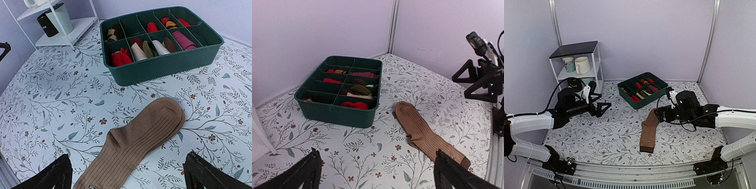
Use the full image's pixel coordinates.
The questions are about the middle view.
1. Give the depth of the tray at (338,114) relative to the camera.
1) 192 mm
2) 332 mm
2) 332 mm
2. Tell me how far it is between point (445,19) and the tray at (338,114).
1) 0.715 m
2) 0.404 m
1) 0.715 m
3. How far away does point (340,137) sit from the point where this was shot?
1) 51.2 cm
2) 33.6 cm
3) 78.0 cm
2) 33.6 cm
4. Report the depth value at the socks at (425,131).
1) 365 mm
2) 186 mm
1) 365 mm
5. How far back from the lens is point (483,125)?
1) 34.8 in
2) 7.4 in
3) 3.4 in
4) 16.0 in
4) 16.0 in
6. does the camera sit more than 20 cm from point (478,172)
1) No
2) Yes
2) Yes
